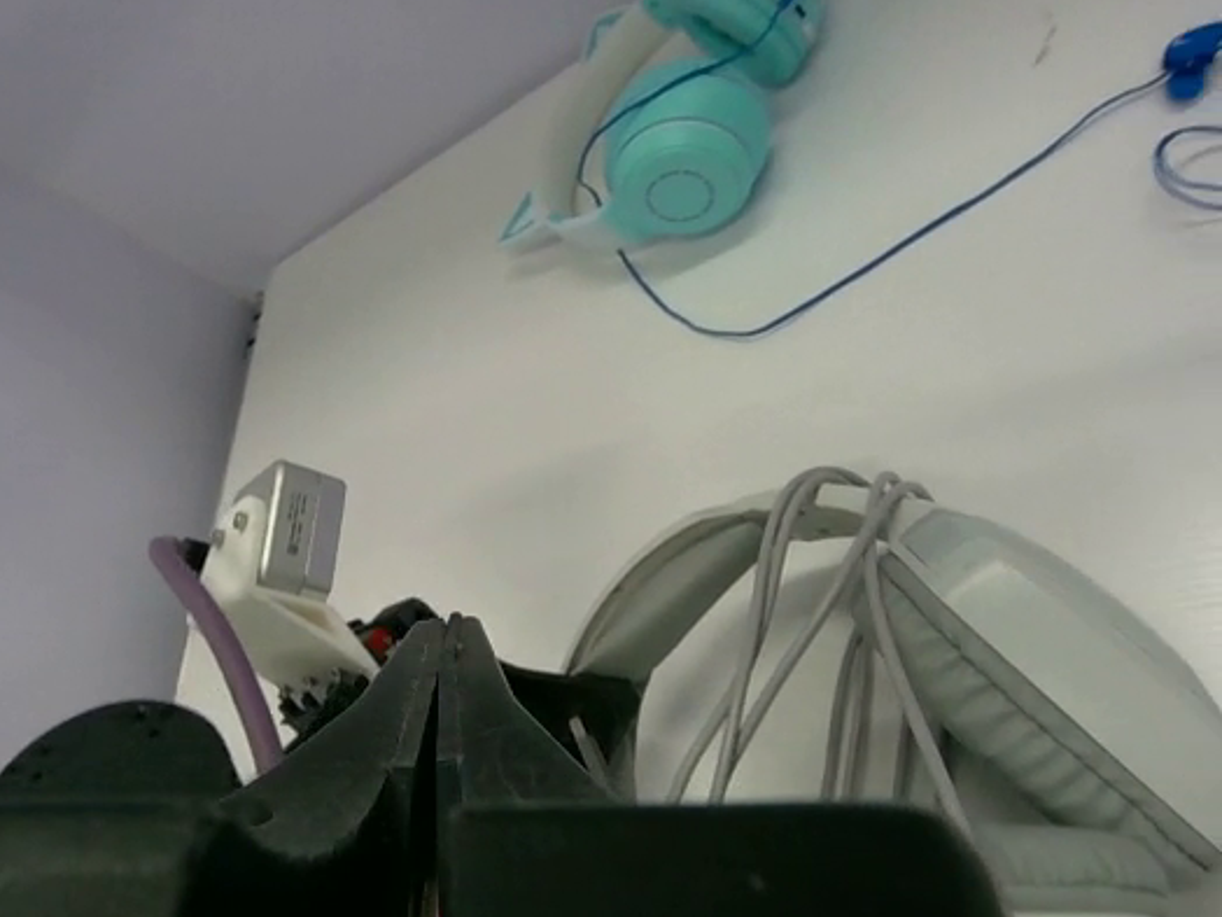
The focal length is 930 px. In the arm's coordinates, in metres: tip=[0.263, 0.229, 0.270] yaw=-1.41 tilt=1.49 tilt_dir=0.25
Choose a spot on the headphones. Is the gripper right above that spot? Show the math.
Headphones: pixel (679, 127)
Going straight down, the gripper lands at: (1017, 873)
Gap right in the image ≈ -0.019 m
Gap up in the image ≈ 0.327 m
Image right, in the arm's axes = (cos(yaw), sin(yaw)) = (cos(-1.41), sin(-1.41)) = (0.160, -0.987)
Image up, in the arm's axes = (-sin(yaw), cos(yaw)) = (0.987, 0.160)
Move = gap right · image right + gap up · image up = -0.019 · (0.160, -0.987) + 0.327 · (0.987, 0.160) = (0.320, 0.071) m
New position = tip + move = (0.263, 0.229) + (0.320, 0.071) = (0.583, 0.300) m
Length of the move = √(0.320² + 0.071²) = 0.328 m
Lined up (within 0.02 m)? 0.328 ≥ 0.02, so no
